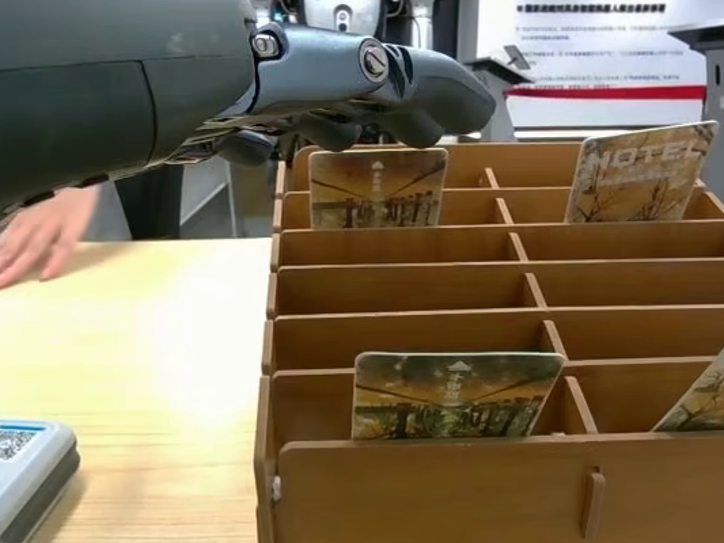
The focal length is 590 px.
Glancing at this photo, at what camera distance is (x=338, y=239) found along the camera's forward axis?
244mm

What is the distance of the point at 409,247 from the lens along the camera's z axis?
24.8 cm

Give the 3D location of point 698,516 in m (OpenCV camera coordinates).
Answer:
(0.103, 0.075, 0.183)

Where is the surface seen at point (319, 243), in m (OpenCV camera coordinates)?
(-0.018, -0.011, 0.243)

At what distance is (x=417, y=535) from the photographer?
0.179 meters

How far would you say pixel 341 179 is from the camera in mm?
228

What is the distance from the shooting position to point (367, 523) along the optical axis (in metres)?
0.176

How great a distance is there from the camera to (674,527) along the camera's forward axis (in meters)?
0.184

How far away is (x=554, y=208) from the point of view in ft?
0.889

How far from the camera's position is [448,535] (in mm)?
179

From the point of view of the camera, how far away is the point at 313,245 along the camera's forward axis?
24.3 centimetres
